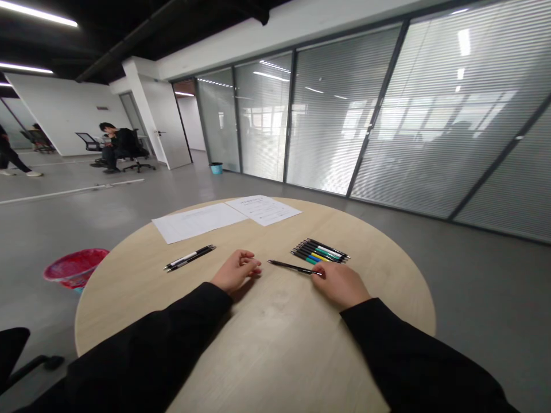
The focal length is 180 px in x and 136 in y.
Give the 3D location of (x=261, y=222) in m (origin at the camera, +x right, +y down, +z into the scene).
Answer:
(-0.052, 0.081, 0.692)

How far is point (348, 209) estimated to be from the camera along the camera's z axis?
2.546 meters

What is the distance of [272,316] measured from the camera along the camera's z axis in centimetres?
35.0

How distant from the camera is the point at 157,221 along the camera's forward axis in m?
0.673

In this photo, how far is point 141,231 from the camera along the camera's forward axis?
0.601m

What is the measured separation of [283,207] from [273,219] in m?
0.133

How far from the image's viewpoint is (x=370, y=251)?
0.560 m

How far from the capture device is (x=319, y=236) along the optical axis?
0.635 metres

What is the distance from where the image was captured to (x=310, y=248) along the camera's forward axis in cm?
55.3

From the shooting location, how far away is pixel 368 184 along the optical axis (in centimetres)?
317.8

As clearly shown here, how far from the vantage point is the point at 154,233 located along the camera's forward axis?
23.47 inches

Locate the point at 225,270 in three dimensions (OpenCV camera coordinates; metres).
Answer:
(-0.103, 0.176, 0.374)

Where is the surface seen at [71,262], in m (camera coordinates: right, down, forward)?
(-1.280, 0.467, 1.089)
